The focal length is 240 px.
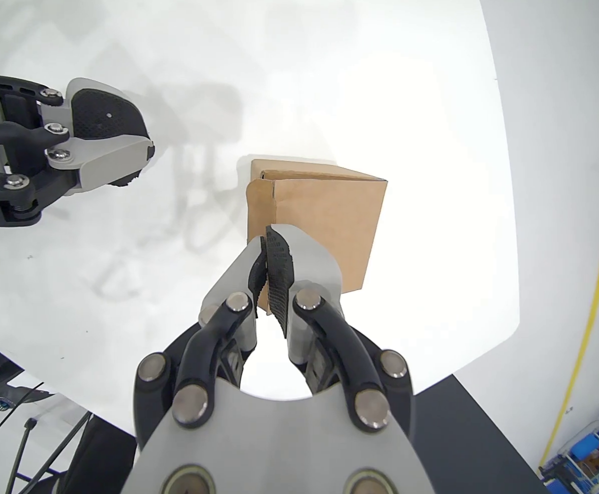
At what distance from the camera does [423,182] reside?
0.248 meters

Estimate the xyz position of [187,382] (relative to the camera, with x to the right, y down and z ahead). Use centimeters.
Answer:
(-2.9, 3.5, 6.0)

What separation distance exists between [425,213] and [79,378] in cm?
44.1

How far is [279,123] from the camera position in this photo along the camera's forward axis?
194 millimetres

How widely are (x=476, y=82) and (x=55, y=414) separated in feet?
6.348

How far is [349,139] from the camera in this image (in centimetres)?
21.3

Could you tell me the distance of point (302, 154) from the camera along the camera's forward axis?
209 mm

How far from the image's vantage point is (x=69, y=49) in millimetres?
139

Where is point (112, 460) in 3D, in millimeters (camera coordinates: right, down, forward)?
(-474, 546, 548)

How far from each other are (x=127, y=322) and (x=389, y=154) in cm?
31.7

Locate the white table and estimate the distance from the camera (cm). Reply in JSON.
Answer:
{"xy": [377, 86], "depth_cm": 19.9}

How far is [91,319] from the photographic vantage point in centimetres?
23.0

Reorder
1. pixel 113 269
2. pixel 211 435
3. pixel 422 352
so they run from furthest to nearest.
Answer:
pixel 422 352 → pixel 113 269 → pixel 211 435

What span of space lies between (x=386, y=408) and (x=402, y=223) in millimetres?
235

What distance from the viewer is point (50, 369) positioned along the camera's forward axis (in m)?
0.243

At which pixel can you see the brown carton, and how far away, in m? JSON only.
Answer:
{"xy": [326, 222], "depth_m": 0.130}

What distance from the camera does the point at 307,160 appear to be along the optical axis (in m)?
0.213

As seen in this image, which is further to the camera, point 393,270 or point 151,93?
point 393,270

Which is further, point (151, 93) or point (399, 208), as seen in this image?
point (399, 208)
